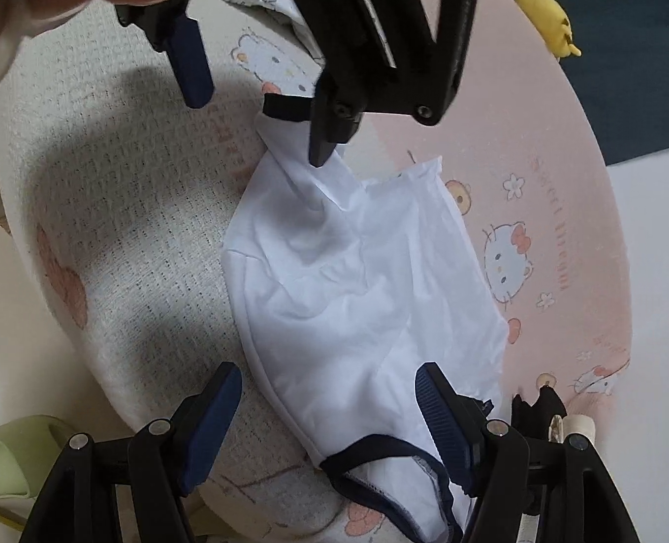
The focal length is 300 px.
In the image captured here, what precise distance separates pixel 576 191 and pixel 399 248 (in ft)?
1.906

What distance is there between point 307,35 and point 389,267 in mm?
290

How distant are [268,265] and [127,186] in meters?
0.076

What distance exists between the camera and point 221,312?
119mm

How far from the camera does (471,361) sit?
0.328m

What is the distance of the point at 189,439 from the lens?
6.3cm

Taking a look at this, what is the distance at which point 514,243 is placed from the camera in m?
0.554

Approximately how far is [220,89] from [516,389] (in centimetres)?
73.3

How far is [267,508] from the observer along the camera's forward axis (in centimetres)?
11.0

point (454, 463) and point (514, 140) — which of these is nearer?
point (454, 463)

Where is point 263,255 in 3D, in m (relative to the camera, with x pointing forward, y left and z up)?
(0.144, 0.034, 0.008)

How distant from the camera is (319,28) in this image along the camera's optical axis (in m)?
0.064

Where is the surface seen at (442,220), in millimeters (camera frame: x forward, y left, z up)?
(439, -163, 78)

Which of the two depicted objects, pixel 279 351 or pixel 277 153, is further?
pixel 277 153

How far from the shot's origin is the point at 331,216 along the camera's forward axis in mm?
183

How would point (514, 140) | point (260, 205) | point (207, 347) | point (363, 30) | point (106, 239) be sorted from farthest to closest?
point (514, 140) → point (260, 205) → point (207, 347) → point (106, 239) → point (363, 30)

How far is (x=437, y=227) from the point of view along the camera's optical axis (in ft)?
1.318

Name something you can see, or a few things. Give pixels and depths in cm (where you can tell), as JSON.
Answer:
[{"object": "shirt", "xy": [356, 288], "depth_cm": 17.8}, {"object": "yellow toy", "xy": [548, 12]}]
